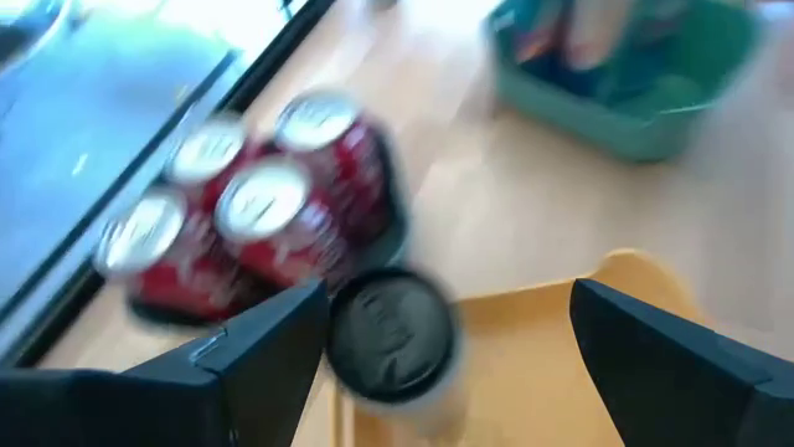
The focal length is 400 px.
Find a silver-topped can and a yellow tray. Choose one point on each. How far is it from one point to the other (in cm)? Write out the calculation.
Silver-topped can: pixel (277, 225), depth ≈ 22.8 cm
Yellow tray: pixel (536, 405), depth ≈ 27.5 cm
Offset in the image plane ≈ 20.5 cm
Depth offset = 27.5 − 22.8 = 4.7 cm
Straight-line distance = √(offset in the image plane² + depth offset²) = √(20.5² + 4.7²) = 21.0 cm
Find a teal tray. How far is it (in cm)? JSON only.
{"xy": [640, 128], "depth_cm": 31.8}
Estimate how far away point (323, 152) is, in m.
0.258
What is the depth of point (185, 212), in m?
0.244
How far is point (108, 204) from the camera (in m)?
1.587
